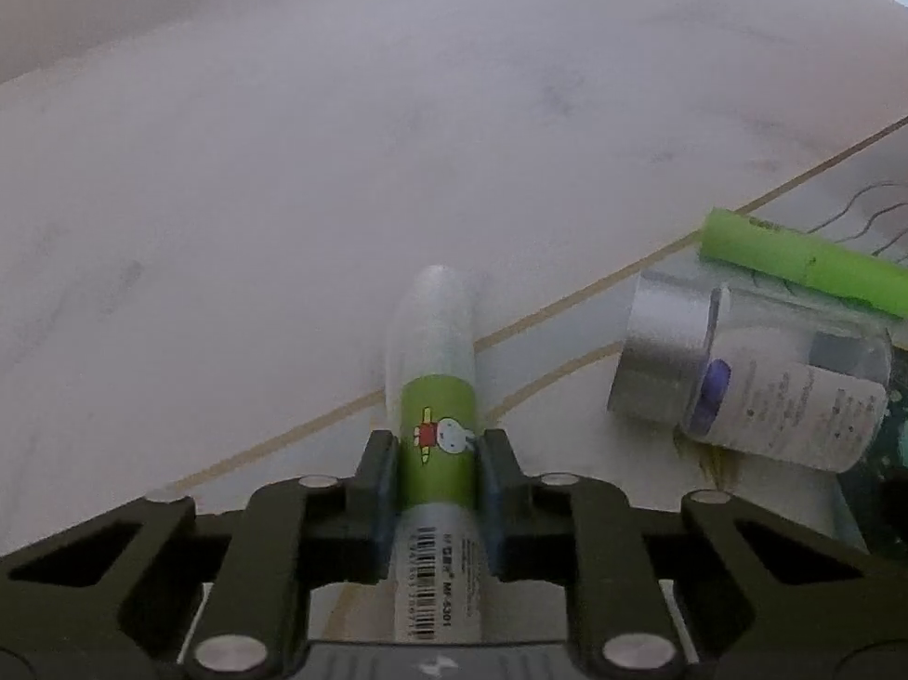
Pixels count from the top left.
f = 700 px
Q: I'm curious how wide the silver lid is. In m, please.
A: 0.020
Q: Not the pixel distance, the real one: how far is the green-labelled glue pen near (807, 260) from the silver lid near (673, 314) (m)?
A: 0.078
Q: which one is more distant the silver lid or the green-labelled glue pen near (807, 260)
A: green-labelled glue pen
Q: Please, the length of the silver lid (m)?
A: 0.035
